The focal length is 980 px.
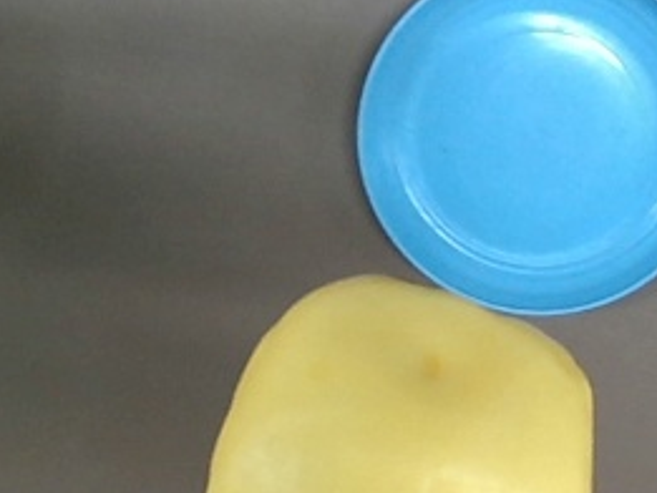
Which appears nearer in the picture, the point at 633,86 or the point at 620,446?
the point at 633,86

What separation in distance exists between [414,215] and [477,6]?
0.121 metres

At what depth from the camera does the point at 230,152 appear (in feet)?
1.885

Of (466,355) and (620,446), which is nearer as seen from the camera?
(466,355)

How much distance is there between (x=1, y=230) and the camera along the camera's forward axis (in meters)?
0.619

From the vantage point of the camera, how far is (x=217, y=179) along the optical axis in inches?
22.88

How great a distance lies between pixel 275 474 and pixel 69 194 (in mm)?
498

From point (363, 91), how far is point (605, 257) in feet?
0.537

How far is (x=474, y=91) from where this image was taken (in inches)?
20.76

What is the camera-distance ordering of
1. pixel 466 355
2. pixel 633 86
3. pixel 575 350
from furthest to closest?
1. pixel 575 350
2. pixel 633 86
3. pixel 466 355

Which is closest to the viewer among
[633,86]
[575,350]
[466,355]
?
[466,355]

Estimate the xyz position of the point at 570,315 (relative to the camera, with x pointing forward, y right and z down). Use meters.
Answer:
(0.558, 0.141, 0.040)

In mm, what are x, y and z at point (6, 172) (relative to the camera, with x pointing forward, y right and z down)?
(608, -188, -45)

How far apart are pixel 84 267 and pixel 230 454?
497 millimetres

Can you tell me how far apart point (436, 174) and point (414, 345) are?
0.409 metres

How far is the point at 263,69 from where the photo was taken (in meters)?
0.557

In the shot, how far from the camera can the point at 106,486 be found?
0.654 m

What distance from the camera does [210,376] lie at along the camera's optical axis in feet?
2.025

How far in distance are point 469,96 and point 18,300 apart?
0.306 m

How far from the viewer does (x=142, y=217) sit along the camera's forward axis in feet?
1.960

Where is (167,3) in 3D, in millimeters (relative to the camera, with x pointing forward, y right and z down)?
(558, -89, -137)

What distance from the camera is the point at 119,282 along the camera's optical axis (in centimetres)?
61.3
